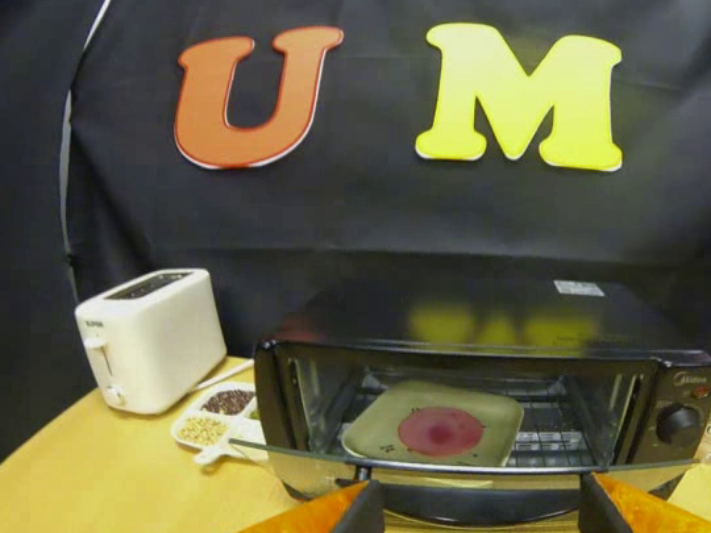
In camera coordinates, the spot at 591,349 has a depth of 0.231 metres.
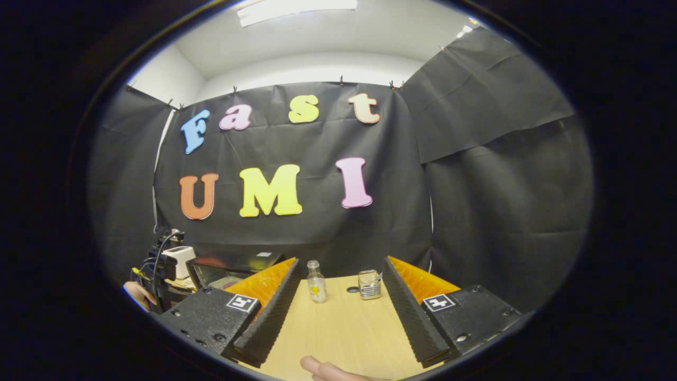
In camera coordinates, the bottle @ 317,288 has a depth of 0.479 metres.
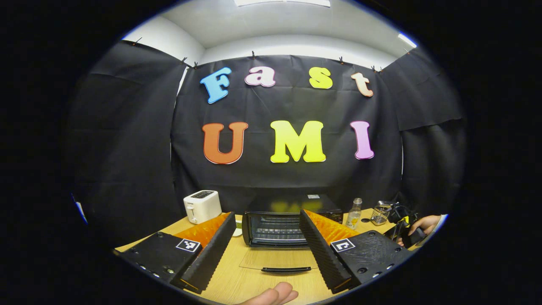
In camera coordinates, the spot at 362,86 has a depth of 0.706 metres.
